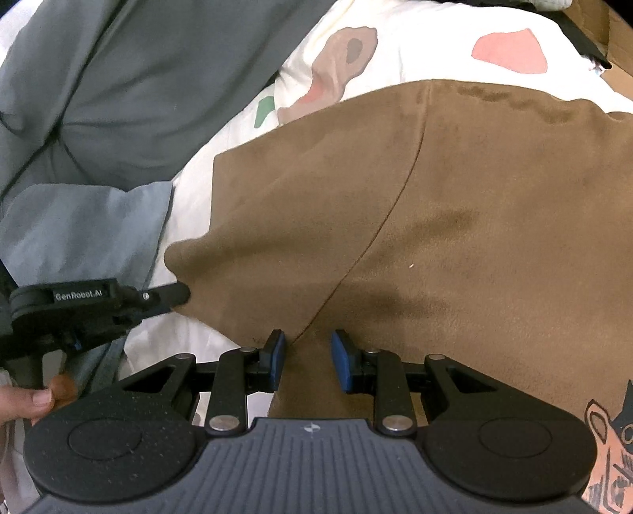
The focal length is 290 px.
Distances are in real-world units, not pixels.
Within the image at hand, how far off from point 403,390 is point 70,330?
209 mm

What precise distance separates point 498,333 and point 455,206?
0.07 m

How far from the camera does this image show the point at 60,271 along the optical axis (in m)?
0.23

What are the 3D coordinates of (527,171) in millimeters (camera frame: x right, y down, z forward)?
(125, -58, 132)

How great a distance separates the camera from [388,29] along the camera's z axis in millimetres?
207

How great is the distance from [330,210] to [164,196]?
24.1cm

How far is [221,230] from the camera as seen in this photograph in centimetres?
20.5

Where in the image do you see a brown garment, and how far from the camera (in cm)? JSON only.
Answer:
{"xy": [435, 218], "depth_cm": 15.1}

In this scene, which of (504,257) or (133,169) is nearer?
(504,257)

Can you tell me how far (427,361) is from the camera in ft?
0.29

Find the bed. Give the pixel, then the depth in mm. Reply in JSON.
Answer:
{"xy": [119, 99], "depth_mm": 260}

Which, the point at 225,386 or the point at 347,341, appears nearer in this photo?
the point at 225,386

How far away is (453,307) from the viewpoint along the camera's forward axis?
13.1cm

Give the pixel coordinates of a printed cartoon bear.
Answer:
(609, 455)

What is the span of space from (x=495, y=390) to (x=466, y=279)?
7.8 centimetres

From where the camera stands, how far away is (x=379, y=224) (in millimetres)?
164

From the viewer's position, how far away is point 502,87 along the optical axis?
0.15m

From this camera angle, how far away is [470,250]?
137 millimetres

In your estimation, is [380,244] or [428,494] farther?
[380,244]

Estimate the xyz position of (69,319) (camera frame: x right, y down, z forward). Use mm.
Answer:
(-159, 31, 143)
